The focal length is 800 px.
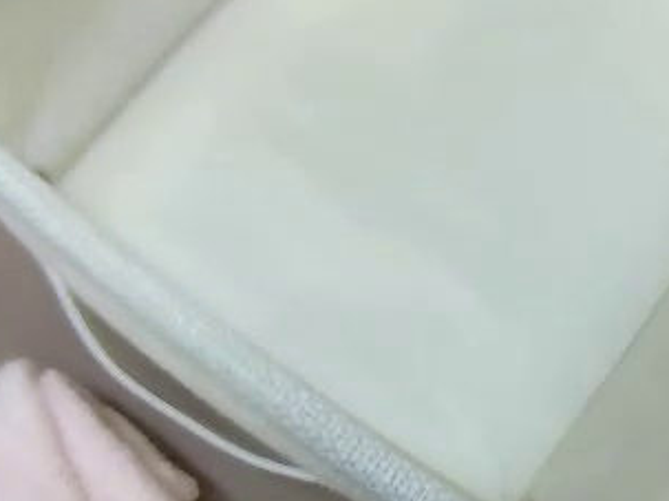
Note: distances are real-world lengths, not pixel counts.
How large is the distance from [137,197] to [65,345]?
5.6cm

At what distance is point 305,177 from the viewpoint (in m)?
0.275

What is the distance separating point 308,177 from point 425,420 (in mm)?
91

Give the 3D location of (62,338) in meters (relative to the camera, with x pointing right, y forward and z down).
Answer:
(-0.093, 0.263, 0.027)

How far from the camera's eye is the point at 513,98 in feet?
0.934

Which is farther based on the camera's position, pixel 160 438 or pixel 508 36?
pixel 508 36

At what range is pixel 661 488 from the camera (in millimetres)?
153

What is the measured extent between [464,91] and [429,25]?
0.031 metres

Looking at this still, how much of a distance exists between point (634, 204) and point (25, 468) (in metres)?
0.216

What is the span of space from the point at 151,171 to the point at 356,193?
0.238 feet

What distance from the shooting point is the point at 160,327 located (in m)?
0.130

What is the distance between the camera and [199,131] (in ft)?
0.920

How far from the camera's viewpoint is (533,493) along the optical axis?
24.0 centimetres

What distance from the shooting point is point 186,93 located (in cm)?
28.4

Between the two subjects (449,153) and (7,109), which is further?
(449,153)

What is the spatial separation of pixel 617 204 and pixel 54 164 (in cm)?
19.9

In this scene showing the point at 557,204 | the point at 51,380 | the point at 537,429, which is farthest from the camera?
the point at 557,204

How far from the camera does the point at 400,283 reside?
26.5 cm

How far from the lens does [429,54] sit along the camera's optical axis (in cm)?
29.0

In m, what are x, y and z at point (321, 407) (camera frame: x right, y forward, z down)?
(-0.002, 0.123, 0.024)

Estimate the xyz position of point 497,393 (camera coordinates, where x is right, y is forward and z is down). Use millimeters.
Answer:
(53, 254, 47)

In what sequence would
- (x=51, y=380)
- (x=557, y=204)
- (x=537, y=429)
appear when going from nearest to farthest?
(x=51, y=380), (x=537, y=429), (x=557, y=204)

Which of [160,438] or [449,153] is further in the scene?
[449,153]
